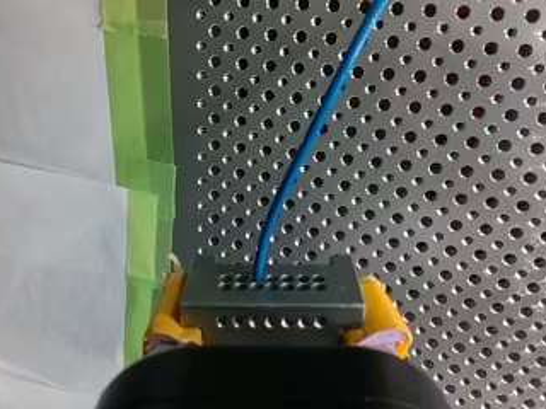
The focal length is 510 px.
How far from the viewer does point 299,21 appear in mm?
346

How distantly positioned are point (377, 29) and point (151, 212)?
8.71 inches

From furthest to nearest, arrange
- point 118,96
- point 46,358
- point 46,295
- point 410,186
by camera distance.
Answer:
point 46,358
point 46,295
point 118,96
point 410,186

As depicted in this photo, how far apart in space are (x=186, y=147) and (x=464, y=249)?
8.63 inches

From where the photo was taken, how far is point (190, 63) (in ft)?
1.216

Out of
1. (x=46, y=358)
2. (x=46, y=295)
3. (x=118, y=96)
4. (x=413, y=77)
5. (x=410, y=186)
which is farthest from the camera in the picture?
(x=46, y=358)

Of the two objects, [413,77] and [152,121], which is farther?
[152,121]

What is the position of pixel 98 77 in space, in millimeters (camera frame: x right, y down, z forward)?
(-132, -96, 390)

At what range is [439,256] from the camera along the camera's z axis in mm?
380

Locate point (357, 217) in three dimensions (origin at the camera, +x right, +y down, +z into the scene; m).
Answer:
(0.063, 0.010, 0.383)

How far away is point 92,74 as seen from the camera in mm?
390

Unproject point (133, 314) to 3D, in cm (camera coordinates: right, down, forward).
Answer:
(-12.5, 9.9, 45.9)

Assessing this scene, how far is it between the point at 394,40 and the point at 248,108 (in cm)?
10.9

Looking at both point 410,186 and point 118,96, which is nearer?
point 410,186

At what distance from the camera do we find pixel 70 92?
1.311 ft

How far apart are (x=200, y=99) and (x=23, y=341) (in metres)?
0.329

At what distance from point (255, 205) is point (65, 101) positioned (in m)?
0.169

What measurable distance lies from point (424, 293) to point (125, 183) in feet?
0.823

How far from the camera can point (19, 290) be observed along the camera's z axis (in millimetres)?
492

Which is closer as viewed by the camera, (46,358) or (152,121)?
(152,121)

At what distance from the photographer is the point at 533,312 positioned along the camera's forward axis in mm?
379

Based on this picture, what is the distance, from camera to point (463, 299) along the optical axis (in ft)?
1.268

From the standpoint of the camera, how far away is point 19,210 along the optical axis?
454mm
